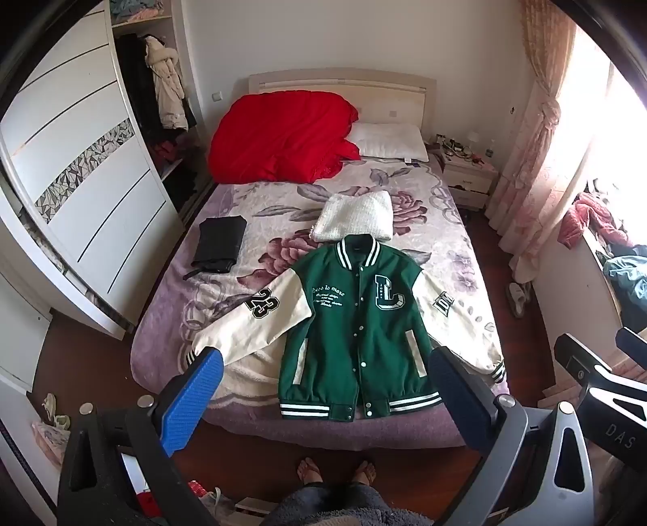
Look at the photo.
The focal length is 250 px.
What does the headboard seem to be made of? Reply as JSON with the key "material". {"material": "wood"}
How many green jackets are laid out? There is one green jacket laid out.
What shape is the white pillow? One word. Rectangular
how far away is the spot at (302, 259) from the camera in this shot 96.0 centimetres.
